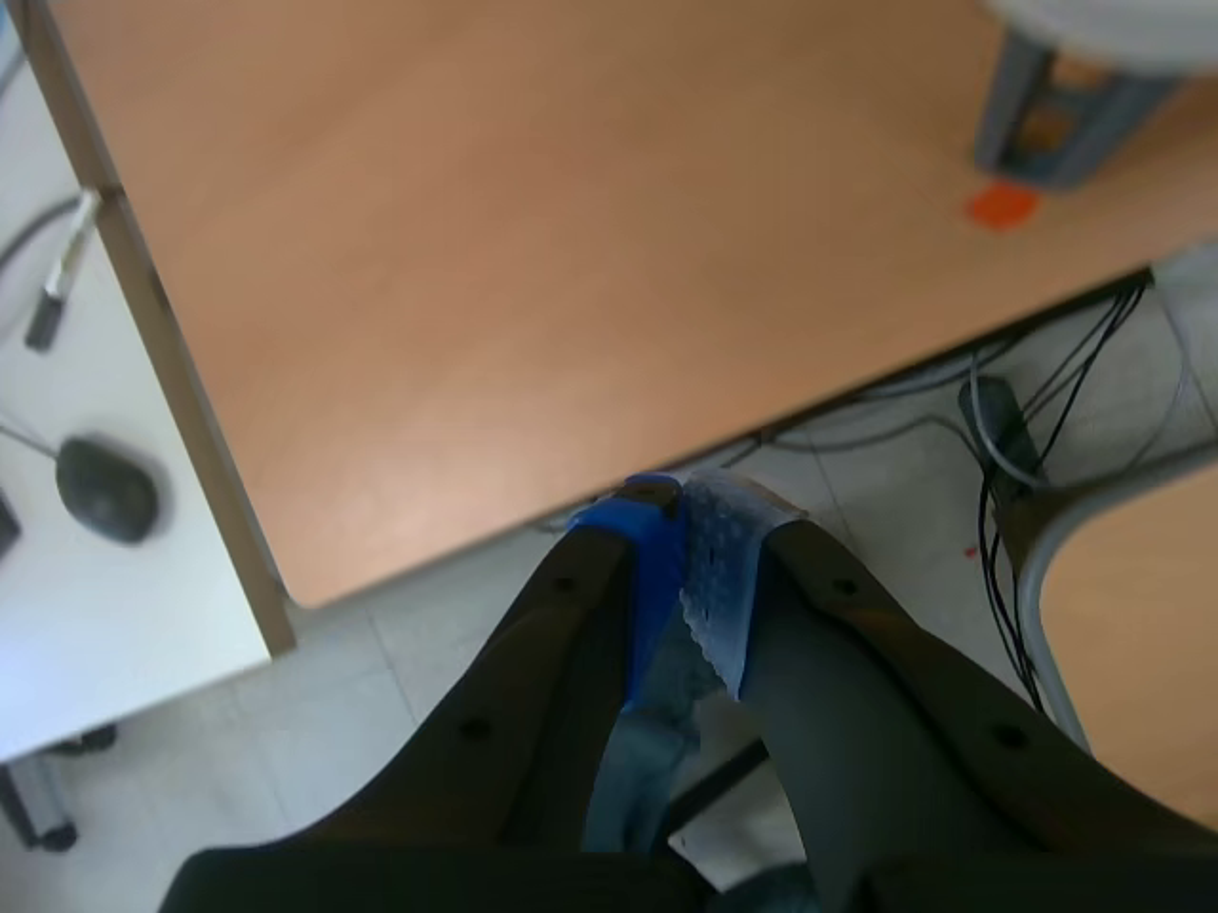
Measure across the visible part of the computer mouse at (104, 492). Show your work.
Physical size ≈ 5.6 cm
Opposite edges: (86, 525), (124, 457)
Size in pixels = √((124 − 86)² + (525 − 457)²) = 78 px
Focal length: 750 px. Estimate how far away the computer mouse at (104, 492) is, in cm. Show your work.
Depth = focal length × physical size ÷ size in pixels = 750 × 5.6 ÷ 78 = 53.8 cm
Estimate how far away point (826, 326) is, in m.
0.360
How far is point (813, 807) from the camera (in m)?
0.091
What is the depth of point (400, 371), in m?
0.452
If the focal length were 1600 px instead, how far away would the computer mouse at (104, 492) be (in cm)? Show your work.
Depth = focal length × physical size ÷ size in pixels = 1600 × 5.6 ÷ 78 = 114.9 cm
